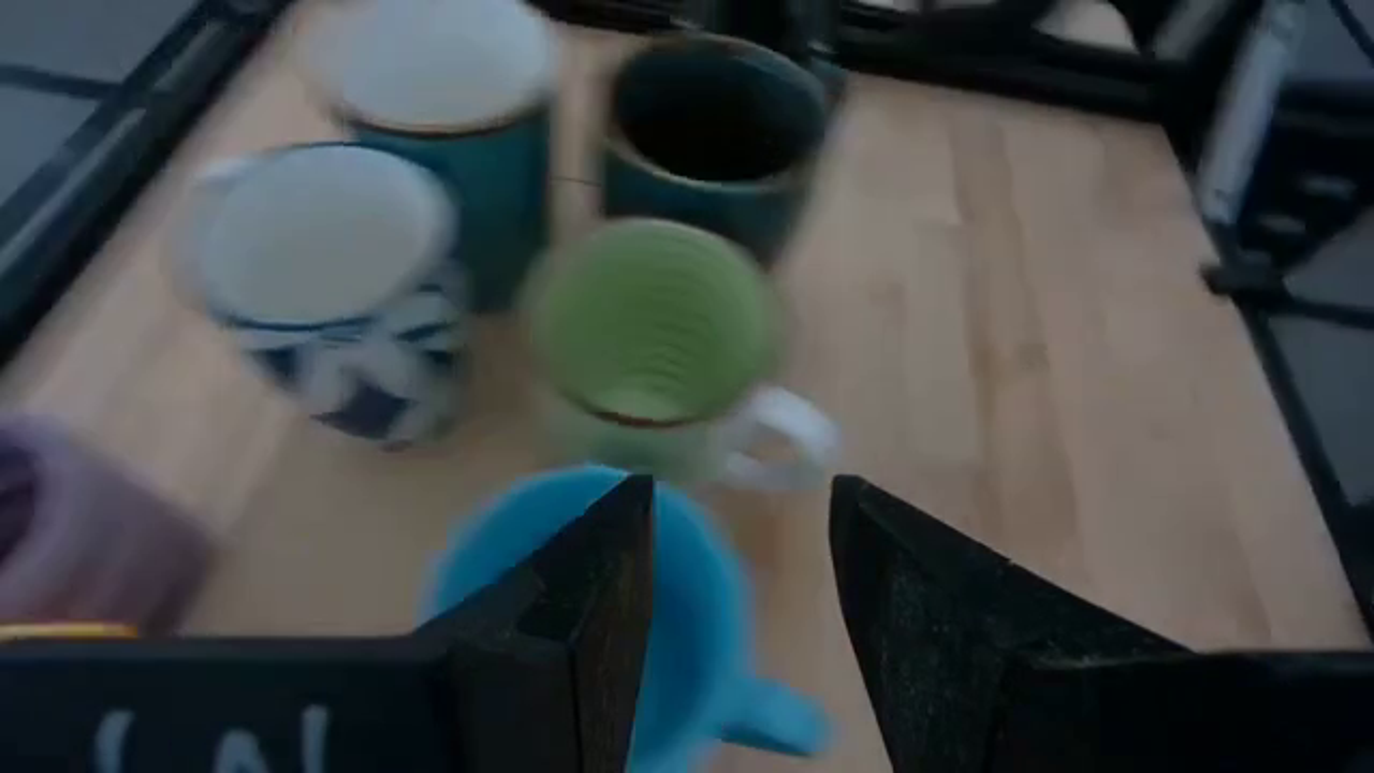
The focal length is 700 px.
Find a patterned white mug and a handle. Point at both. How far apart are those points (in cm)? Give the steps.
Patterned white mug: at (316, 269), depth: about 21.6 cm
Handle: at (780, 411), depth: about 23.7 cm
Offset in the image plane: about 15.4 cm
Depth offset = 23.7 - 21.6 = 2.1 cm
Total distance = sqrt(offset in the image plane^2 + depth offset^2) = sqrt(15.4^2 + 2.1^2) = 15.5 cm
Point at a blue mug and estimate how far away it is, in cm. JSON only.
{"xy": [709, 705], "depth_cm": 17.5}
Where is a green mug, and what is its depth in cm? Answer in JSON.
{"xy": [651, 303], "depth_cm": 26.9}
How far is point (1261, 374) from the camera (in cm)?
44.3
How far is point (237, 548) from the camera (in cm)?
27.0
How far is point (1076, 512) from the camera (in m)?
0.377
